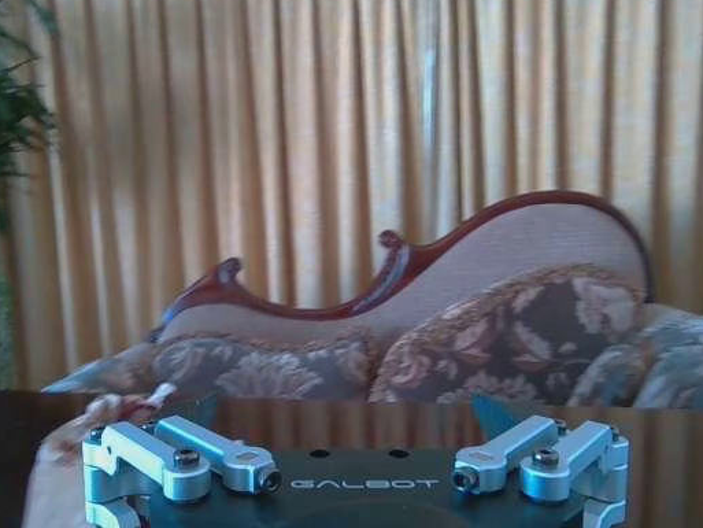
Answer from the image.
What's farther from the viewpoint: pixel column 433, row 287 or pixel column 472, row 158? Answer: Pixel column 472, row 158
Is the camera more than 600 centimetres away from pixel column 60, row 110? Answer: No
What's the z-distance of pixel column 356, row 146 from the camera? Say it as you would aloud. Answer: Two hundred thirty-three centimetres
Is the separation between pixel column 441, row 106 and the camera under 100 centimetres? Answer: No
